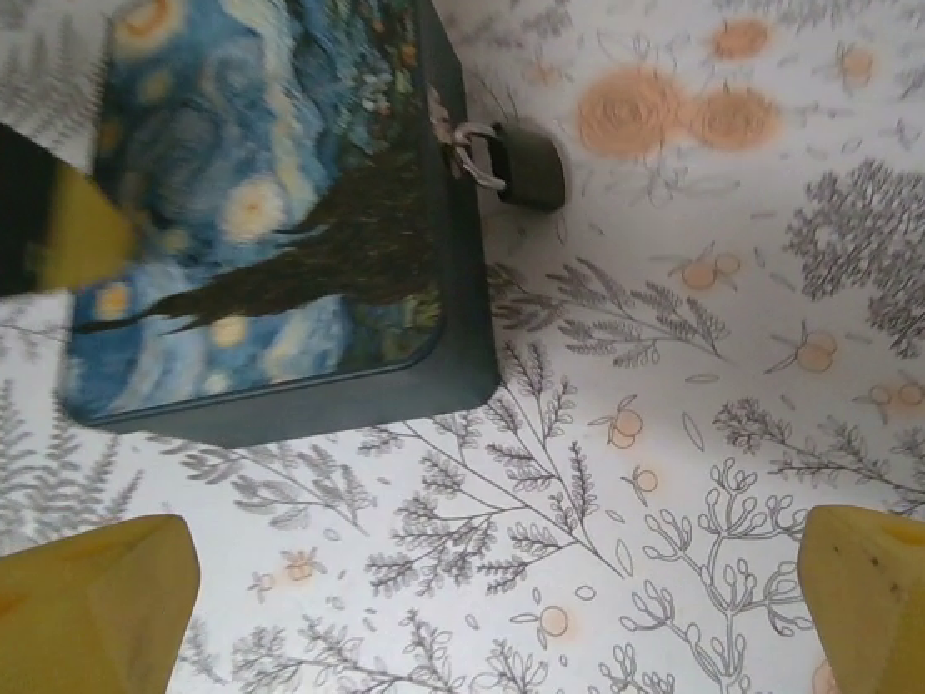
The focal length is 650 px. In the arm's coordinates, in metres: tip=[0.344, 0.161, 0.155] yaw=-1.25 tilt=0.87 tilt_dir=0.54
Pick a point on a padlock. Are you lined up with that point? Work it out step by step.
Padlock: pixel (530, 165)
Going straight down, the gripper lands at: (601, 557)
Offset right in the picture ~ -0.012 m
Offset up in the picture ~ 0.138 m
Picture right, in the arm's axes = (cos(yaw), sin(yaw)) = (cos(-1.25), sin(-1.25)) = (0.315, -0.949)
Picture up, in the arm's axes = (-sin(yaw), cos(yaw)) = (0.949, 0.315)
Move = offset right * picture right + offset up * picture up = -0.012 * (0.315, -0.949) + 0.138 * (0.949, 0.315) = (0.127, 0.055) m
New position = tip + move = (0.344, 0.161) + (0.127, 0.055) = (0.471, 0.216) m
Length of the move = sqrt(0.127**2 + 0.055**2) = 0.138 m
Lined up (within 0.02 m)? 0.138 >= 0.02, so no
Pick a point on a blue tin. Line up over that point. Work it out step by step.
Blue tin: pixel (270, 177)
Going straight down, the gripper lands at: (601, 557)
Offset right in the picture ~ -0.087 m
Offset up in the picture ~ 0.114 m
Picture right, in the arm's axes = (cos(yaw), sin(yaw)) = (cos(-1.25), sin(-1.25)) = (0.315, -0.949)
Picture up, in the arm's axes = (-sin(yaw), cos(yaw)) = (0.949, 0.315)
Move = offset right * picture right + offset up * picture up = -0.087 * (0.315, -0.949) + 0.114 * (0.949, 0.315) = (0.081, 0.118) m
New position = tip + move = (0.344, 0.161) + (0.081, 0.118) = (0.425, 0.279) m
Length of the move = sqrt(0.081**2 + 0.118**2) = 0.143 m
Lined up before the move (within 0.02 m)? 0.143 >= 0.02, so no
